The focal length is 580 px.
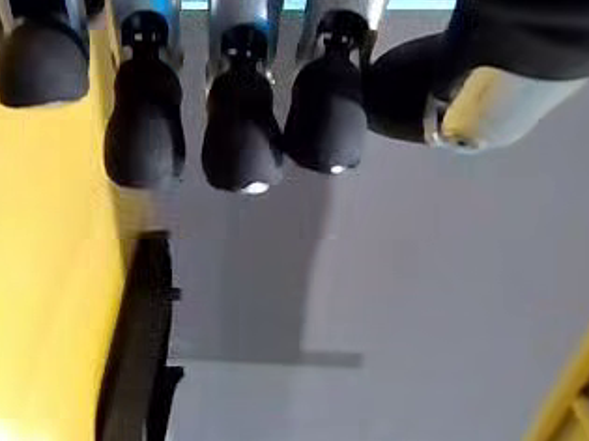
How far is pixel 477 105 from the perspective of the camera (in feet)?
0.370

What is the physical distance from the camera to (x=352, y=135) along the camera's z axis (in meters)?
0.114

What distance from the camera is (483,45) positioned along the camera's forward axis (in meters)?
0.104

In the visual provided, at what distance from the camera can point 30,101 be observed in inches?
3.40

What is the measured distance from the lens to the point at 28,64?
0.272 feet

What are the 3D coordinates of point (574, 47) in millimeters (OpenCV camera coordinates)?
(40, -25, 94)

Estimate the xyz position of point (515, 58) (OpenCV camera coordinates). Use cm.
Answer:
(3.5, -2.6, 10.4)

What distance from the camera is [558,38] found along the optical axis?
9.1cm

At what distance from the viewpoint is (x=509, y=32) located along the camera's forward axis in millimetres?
95

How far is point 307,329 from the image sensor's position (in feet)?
2.794

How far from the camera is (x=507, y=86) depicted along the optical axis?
0.113 metres
